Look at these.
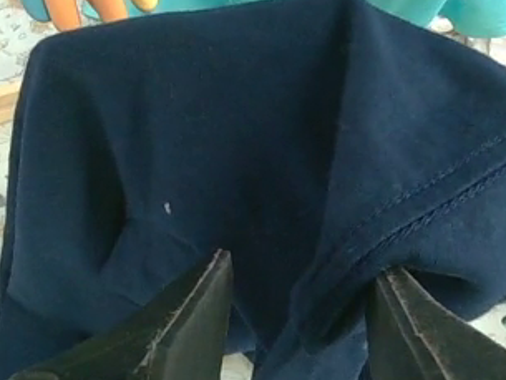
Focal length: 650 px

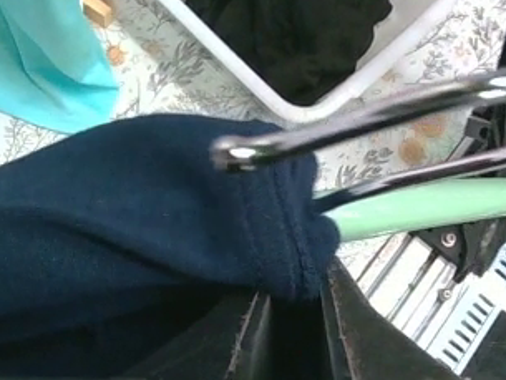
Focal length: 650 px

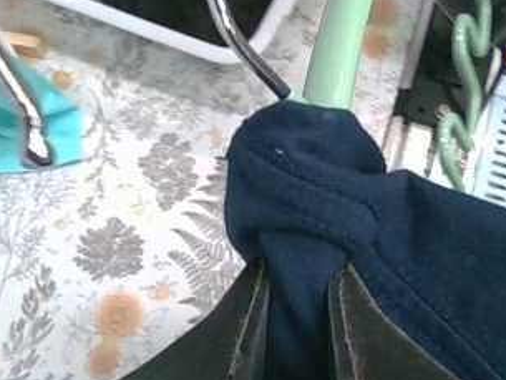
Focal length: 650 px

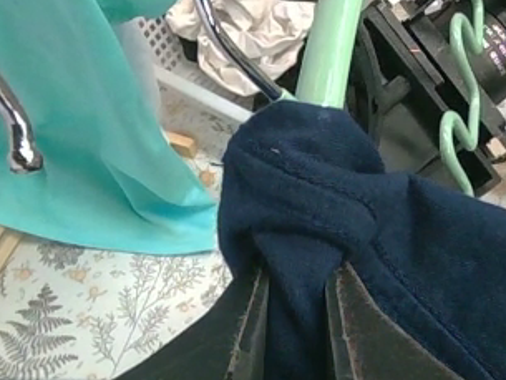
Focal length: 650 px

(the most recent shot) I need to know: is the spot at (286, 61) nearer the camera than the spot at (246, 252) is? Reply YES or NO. NO.
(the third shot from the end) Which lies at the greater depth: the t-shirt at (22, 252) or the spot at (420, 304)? The spot at (420, 304) is further away.
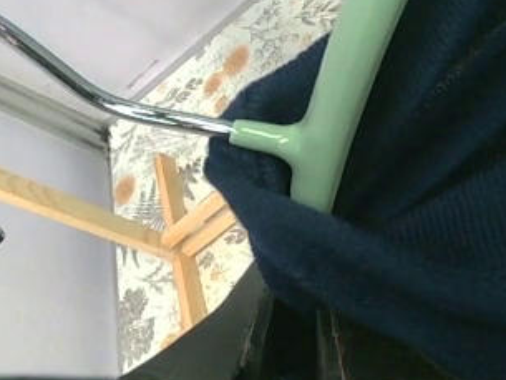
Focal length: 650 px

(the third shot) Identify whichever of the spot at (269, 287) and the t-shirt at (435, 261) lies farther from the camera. The t-shirt at (435, 261), by depth.
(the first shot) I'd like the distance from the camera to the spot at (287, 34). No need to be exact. 16cm or so.
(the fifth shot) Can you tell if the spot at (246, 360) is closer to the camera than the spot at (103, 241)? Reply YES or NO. YES.
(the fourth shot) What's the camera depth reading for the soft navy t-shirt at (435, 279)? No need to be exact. Somewhere near 15cm.
